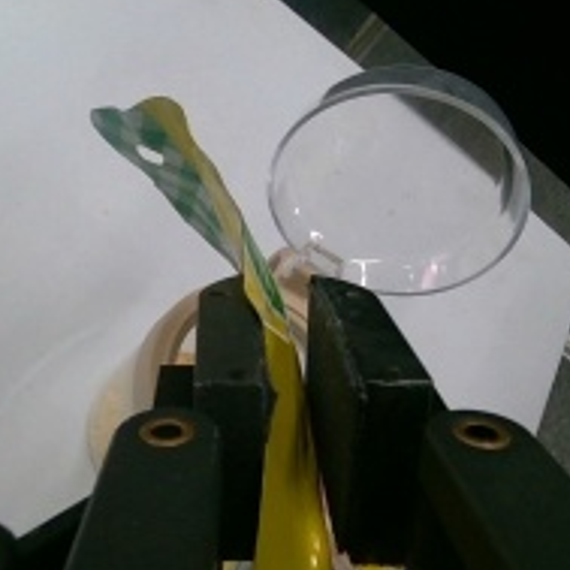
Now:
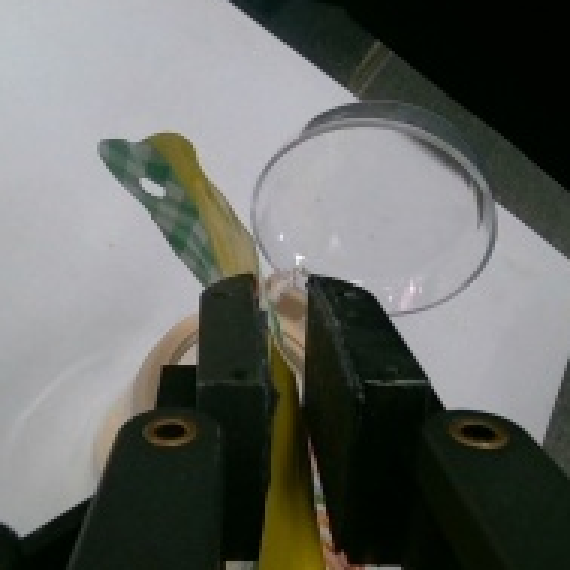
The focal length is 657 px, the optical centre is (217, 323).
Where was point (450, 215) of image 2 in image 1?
[475, 194]
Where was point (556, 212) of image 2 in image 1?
[542, 196]
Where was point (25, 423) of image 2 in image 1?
[16, 397]
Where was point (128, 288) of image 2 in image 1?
[125, 258]
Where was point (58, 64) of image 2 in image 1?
[55, 19]
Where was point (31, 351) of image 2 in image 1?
[23, 321]
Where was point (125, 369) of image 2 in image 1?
[123, 342]
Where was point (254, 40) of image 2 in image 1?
[260, 4]
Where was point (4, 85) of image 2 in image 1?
out of view
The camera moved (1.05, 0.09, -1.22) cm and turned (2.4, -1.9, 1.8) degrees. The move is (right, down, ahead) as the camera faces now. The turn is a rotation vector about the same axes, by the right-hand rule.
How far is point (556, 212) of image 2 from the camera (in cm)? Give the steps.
Match in image 1: (542, 196)
Lens distortion: small
Without the rotation = (542, 196) rotated by (-2.4, 1.9, -1.8) degrees = (563, 212)
Disparity in x = 563 - 556 = 7 px, too small to triangulate
Depth by eye ≈ 149.7 cm
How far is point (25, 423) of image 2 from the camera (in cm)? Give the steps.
Match in image 1: (16, 397)
Lens distortion: small
Without the rotation = (16, 397) rotated by (-2.4, 1.9, -1.8) degrees = (41, 430)
Disparity in x = 41 - 25 = 16 px
Pixels from centre = 41 - 217 = -176 px
Depth = (focal length * move right - pixels from centre * move ahead) / disparity = (657 * 1.05 - (-176) * (-1.22)) / 16 = (689.85 - 214.72) / 16 = 475.13 / 16 = 29.7 cm
